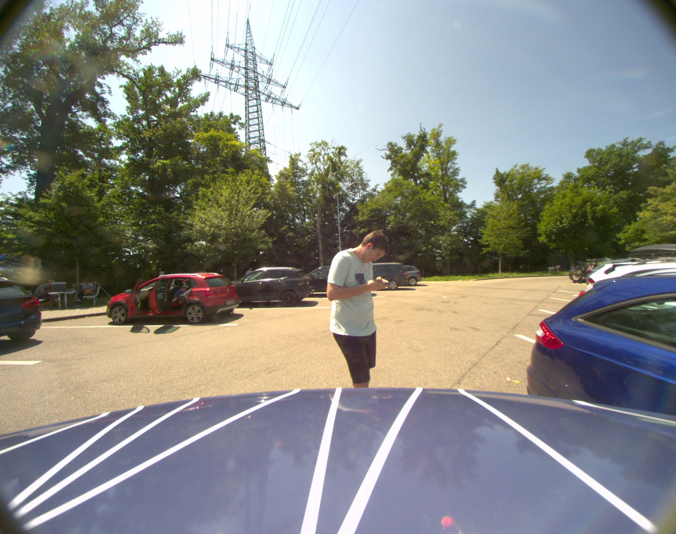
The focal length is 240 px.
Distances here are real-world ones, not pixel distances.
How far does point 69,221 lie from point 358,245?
74.4 ft

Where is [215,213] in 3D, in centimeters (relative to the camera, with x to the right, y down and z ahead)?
(-860, -388, 1647)

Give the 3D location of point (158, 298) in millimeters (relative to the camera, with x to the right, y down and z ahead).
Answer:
(-5080, 813, 6667)

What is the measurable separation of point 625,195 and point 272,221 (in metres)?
63.0

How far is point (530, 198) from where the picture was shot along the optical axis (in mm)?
38249

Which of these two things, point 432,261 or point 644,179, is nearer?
point 432,261

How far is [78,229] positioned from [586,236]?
3906cm

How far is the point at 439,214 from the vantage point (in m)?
27.9

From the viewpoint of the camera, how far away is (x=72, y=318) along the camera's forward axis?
8444 millimetres

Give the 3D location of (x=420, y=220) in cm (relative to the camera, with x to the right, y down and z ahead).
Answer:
(921, -563, 2699)

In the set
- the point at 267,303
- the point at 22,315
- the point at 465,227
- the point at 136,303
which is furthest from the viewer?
the point at 465,227

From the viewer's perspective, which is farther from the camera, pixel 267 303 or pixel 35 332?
pixel 267 303

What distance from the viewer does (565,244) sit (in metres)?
24.9

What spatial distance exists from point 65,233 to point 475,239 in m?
41.0

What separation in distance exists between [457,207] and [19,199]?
44734 mm

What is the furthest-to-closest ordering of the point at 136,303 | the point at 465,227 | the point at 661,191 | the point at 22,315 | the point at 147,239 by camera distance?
the point at 465,227 > the point at 147,239 > the point at 661,191 > the point at 136,303 > the point at 22,315

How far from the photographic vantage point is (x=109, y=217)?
41.5ft

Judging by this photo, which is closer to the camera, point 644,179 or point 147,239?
point 147,239

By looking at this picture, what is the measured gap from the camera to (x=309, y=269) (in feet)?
82.2

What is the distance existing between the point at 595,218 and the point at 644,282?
29.5m

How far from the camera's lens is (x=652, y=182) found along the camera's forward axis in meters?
44.1

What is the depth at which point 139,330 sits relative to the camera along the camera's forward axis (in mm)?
6931

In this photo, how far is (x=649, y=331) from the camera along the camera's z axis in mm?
1297
